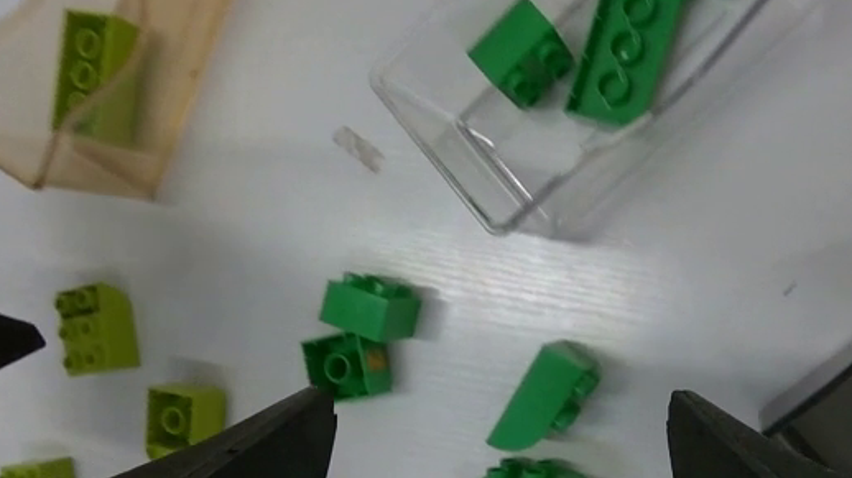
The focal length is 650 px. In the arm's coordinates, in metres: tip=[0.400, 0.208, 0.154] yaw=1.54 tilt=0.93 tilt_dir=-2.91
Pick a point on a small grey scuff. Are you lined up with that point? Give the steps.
Small grey scuff: at (346, 137)
Spot straight below the gripper: (615, 370)
Offset right in the picture ≈ -0.129 m
Offset up in the picture ≈ 0.111 m
Picture right, in the arm's axes = (cos(yaw), sin(yaw)) = (cos(1.54), sin(1.54)) = (0.031, 1.000)
Picture up, in the arm's axes = (-sin(yaw), cos(yaw)) = (-1.000, 0.031)
Move = offset right × picture right + offset up × picture up = -0.129 × (0.031, 1.000) + 0.111 × (-1.000, 0.031) = (-0.115, -0.126) m
Target = tip + move = (0.400, 0.208) + (-0.115, -0.126) = (0.285, 0.082) m
Distance to move = √((-0.115)² + (-0.126)²) = 0.171 m
Lined up (within 0.02 m)? 0.171 ≥ 0.02, so no
